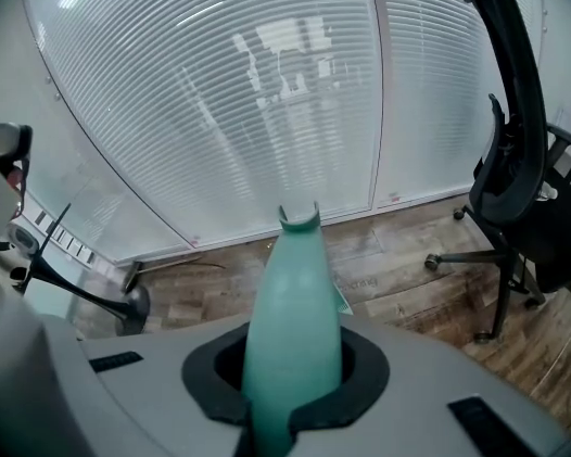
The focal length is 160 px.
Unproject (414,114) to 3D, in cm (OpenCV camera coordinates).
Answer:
(45.6, -40.8, 41.7)

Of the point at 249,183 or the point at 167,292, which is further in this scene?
the point at 167,292

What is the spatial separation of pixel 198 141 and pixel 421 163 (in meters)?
0.92

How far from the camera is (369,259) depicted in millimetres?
680

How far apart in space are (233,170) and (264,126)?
8.26 inches

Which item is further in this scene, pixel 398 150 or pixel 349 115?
pixel 398 150

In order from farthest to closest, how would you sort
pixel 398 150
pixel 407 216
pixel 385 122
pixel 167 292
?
pixel 167 292
pixel 407 216
pixel 398 150
pixel 385 122

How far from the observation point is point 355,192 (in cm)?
72.5

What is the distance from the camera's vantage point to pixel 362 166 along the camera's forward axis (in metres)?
0.61

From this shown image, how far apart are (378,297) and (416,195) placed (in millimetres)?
587

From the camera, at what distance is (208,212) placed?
0.77 meters

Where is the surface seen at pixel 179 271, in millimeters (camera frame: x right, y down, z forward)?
(-664, 272, 921)

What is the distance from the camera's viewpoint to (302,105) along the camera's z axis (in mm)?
436

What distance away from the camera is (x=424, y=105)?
38.4cm

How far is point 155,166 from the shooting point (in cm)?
54.7

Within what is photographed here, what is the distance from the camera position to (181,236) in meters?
0.89

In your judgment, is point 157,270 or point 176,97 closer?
point 176,97

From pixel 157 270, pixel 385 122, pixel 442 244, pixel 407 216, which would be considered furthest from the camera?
pixel 157 270

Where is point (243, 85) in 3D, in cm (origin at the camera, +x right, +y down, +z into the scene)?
(-12.6, -41.5, 38.0)

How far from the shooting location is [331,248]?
30.51 inches

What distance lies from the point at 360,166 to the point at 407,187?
1.014 feet

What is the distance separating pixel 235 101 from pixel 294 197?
0.45 m

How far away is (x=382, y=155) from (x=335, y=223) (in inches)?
16.08
